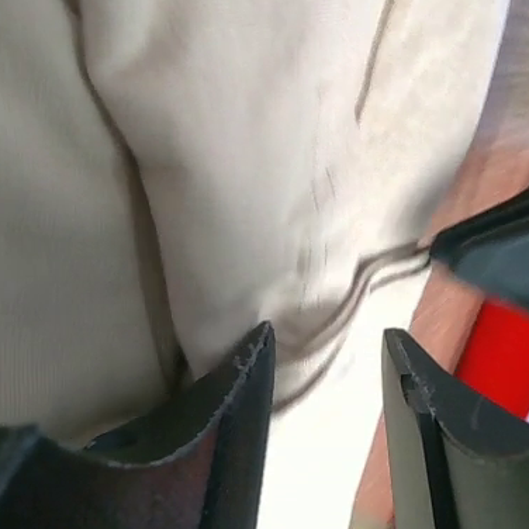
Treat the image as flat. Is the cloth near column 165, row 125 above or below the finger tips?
above
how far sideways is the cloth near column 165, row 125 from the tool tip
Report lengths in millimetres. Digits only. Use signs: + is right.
-26
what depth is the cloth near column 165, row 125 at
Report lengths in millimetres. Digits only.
91
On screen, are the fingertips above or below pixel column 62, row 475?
above
